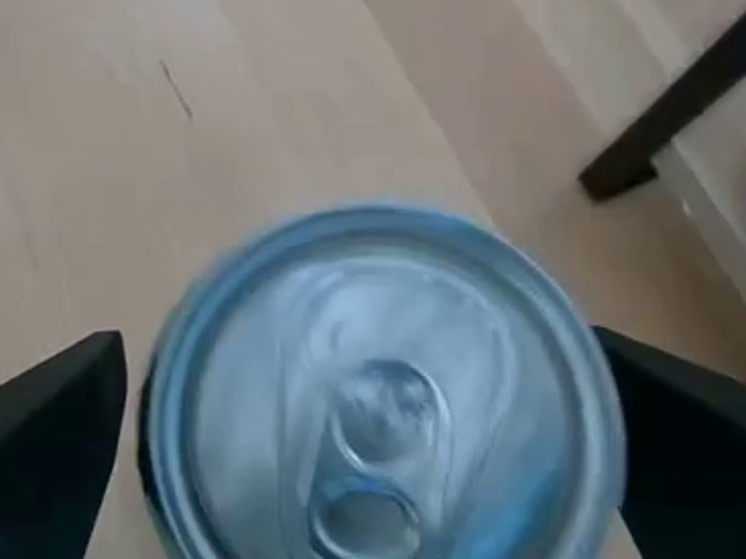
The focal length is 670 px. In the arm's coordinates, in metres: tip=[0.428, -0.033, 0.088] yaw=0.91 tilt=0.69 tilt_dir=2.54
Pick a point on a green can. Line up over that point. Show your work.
Green can: pixel (383, 377)
Going straight down, the gripper lands at: (345, 370)
Error right in the picture ≈ 0.003 m
Error up in the picture ≈ -0.005 m
Picture right, in the arm's axes = (cos(yaw), sin(yaw)) = (cos(0.91), sin(0.91)) = (0.614, 0.790)
Picture up, in the arm's axes = (-sin(yaw), cos(yaw)) = (-0.790, 0.614)
Move = error right × picture right + error up × picture up = 0.003 × (0.614, 0.790) + (-0.005) × (-0.790, 0.614) = (0.006, -0.001) m
Goal = tip + move = (0.428, -0.033) + (0.006, -0.001) = (0.434, -0.034) m
Length of the move = √(0.006² + (-0.001)²) = 0.006 m
Lined up before moving (within 0.02 m)? 0.006 < 0.02, so yes
